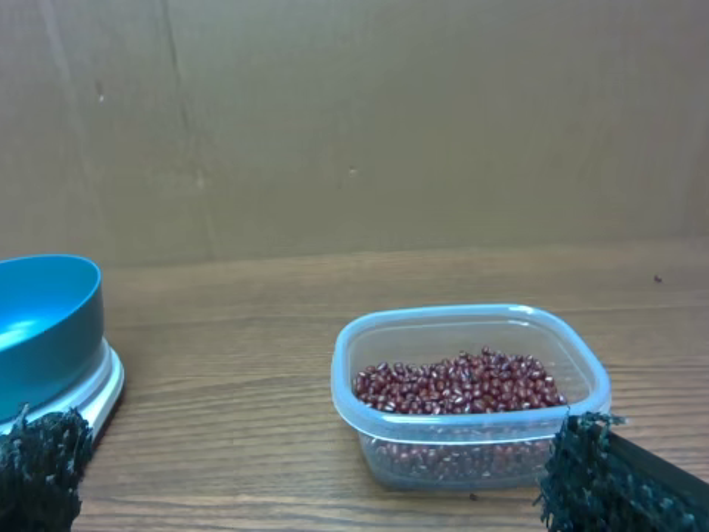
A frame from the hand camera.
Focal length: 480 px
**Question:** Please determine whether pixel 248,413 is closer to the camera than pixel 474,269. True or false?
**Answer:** true

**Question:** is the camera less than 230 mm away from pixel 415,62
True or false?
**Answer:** false

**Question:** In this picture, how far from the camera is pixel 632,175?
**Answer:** 602 mm

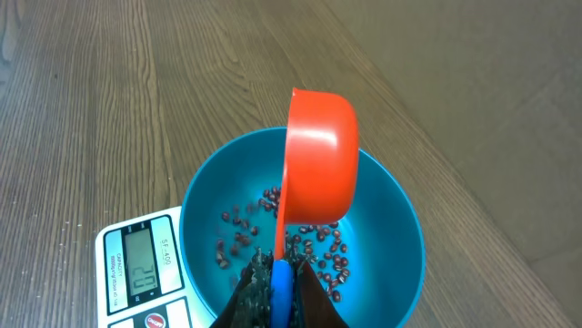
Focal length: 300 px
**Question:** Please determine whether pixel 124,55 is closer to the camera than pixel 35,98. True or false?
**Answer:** false

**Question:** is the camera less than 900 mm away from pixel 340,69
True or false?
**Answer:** true

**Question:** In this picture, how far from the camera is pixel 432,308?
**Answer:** 287 mm

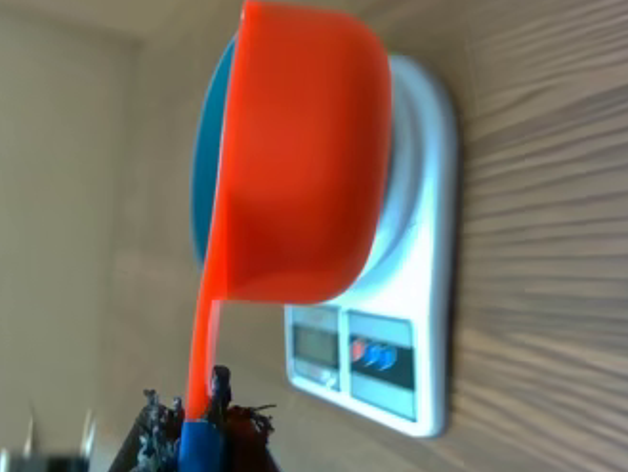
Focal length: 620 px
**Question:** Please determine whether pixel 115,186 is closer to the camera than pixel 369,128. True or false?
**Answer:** false

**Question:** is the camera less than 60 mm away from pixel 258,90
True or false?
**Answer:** false

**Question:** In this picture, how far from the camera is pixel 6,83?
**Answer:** 983 mm

